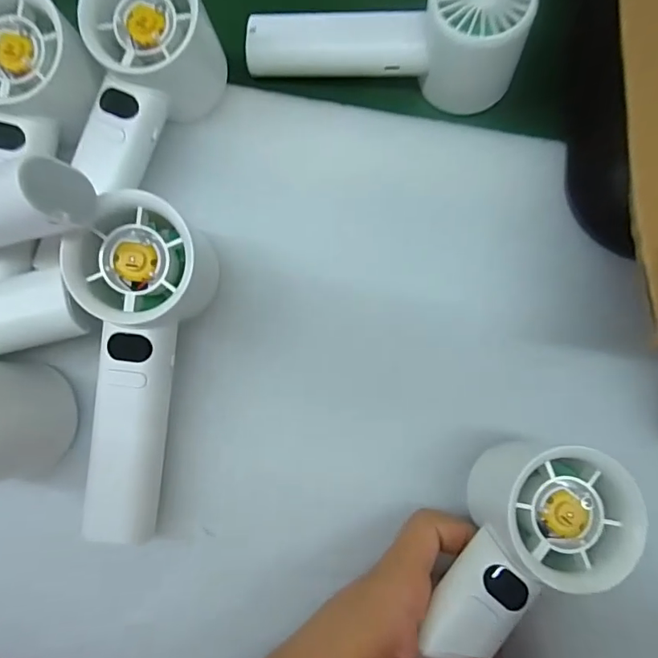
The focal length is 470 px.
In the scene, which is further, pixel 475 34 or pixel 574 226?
pixel 574 226

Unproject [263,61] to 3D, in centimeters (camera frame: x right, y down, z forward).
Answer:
(-3.9, -15.7, 28.0)

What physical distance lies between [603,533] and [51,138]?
317 millimetres

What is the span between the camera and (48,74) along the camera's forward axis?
0.724 feet

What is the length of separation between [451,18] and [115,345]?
23.1 centimetres

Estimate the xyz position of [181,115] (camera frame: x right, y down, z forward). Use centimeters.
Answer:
(-7.9, -11.4, 25.5)

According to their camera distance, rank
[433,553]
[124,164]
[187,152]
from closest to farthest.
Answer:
[433,553] < [124,164] < [187,152]

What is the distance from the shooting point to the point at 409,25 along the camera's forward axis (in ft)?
0.865

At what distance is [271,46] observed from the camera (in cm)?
27.7

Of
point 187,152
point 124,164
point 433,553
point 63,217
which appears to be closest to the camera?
point 63,217

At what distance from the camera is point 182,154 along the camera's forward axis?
25.9 cm

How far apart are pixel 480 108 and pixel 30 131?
0.247 meters

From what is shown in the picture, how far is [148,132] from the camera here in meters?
0.238

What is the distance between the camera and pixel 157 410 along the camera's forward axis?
22.1cm

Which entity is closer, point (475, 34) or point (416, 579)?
point (416, 579)

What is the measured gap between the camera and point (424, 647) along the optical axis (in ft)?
0.608

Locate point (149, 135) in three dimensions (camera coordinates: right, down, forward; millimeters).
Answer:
(-91, -97, 239)

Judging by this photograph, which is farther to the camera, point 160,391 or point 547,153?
point 547,153

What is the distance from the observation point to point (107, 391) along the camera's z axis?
21.4cm

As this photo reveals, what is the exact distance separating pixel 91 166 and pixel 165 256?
0.219ft

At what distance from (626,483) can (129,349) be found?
22.0 cm

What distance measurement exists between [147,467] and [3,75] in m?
0.198

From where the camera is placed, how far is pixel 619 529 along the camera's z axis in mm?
191
